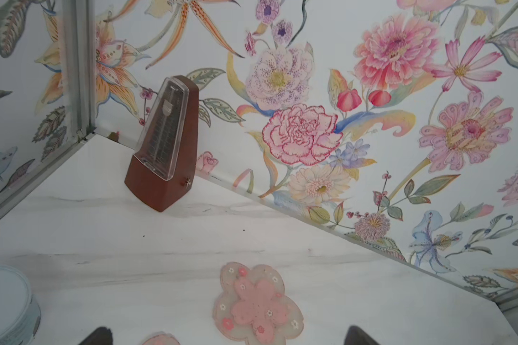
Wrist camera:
* **the pink flower coaster @ (257, 315) width (real) (centimeters):** 14
